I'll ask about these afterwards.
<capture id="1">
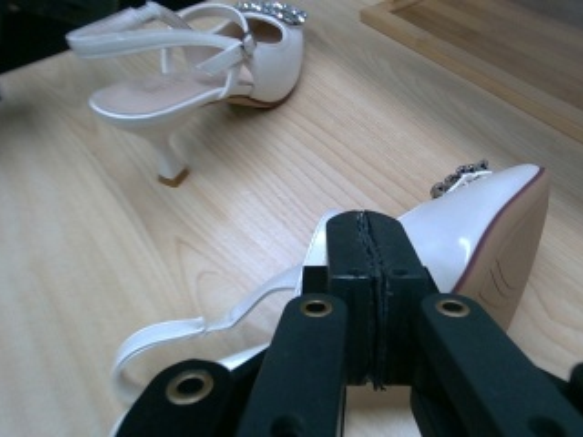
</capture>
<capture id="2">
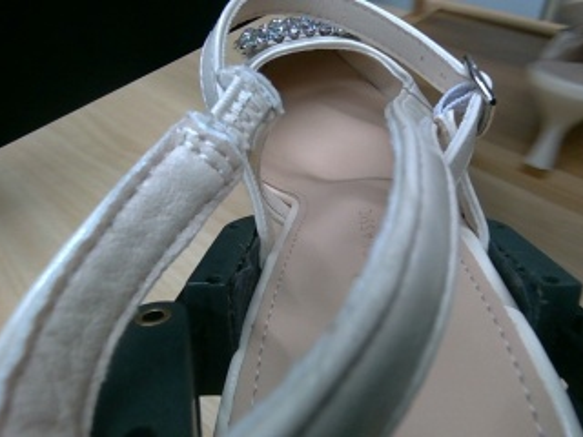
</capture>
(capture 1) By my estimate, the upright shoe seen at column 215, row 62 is 246 mm from the camera.
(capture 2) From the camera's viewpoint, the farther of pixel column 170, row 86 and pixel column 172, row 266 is pixel column 170, row 86.
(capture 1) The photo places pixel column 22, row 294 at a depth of 234 mm.
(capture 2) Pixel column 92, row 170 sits 321 mm from the camera.
